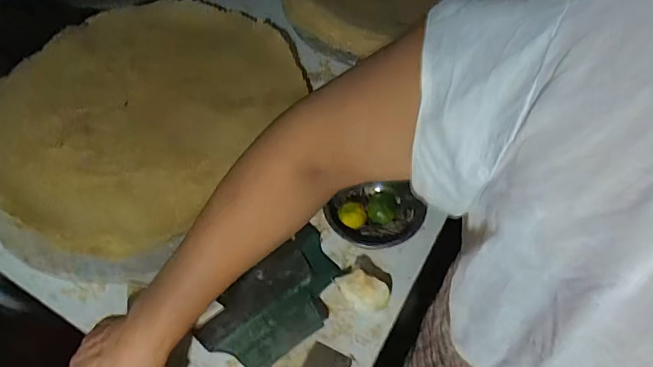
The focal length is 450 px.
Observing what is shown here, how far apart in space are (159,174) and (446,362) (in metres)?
0.571

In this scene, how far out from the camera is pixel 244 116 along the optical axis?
0.911m

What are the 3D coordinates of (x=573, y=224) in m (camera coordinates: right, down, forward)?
(0.111, 0.019, 0.202)

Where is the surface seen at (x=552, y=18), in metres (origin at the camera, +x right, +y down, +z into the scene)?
(0.084, -0.061, 0.165)

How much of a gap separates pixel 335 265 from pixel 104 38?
739mm

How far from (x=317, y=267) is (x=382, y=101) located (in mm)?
488

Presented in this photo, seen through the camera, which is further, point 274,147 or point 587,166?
point 274,147

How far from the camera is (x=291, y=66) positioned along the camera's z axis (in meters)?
0.950

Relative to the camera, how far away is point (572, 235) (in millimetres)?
205

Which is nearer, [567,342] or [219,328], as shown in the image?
[567,342]

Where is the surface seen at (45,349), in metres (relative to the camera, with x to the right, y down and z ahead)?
(-0.791, 0.468, 1.259)

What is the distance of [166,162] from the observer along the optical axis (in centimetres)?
82.4

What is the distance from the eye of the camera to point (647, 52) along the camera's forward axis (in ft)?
0.483

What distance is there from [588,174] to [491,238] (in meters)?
0.069

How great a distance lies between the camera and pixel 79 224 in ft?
2.457

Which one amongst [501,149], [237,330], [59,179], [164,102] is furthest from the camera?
[164,102]

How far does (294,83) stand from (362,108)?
2.204 ft

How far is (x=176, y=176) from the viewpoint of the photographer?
814 mm

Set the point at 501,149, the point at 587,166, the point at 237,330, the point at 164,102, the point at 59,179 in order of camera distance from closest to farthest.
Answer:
the point at 587,166
the point at 501,149
the point at 237,330
the point at 59,179
the point at 164,102

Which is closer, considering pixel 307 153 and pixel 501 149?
pixel 501 149

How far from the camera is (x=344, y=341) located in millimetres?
662

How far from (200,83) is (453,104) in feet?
2.645

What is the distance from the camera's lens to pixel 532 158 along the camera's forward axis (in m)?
0.196
